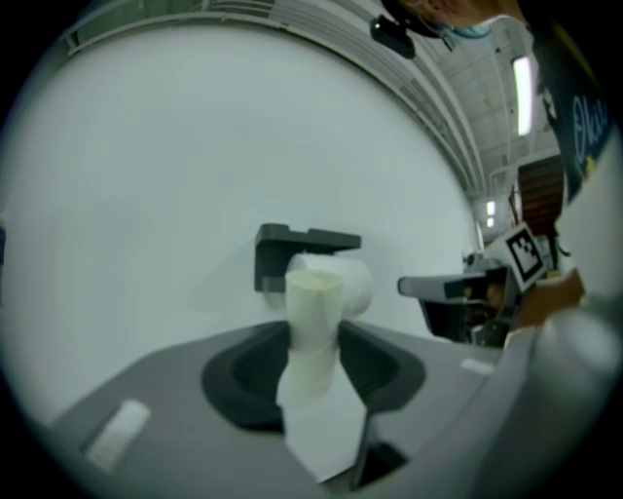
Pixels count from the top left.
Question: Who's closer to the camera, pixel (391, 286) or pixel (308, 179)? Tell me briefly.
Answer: Pixel (308, 179) is closest.

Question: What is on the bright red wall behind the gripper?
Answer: The wall is white, not red.

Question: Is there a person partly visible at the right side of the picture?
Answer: Yes, part of a person in a dark top shows at the right.

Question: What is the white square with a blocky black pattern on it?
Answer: It looks like a printed fiducial marker, the kind cameras use for tracking.

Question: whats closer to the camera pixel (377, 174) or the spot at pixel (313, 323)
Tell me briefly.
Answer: The spot at pixel (313, 323), I think.

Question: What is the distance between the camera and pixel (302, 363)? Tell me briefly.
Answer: Estimated at 9.5 centimeters.

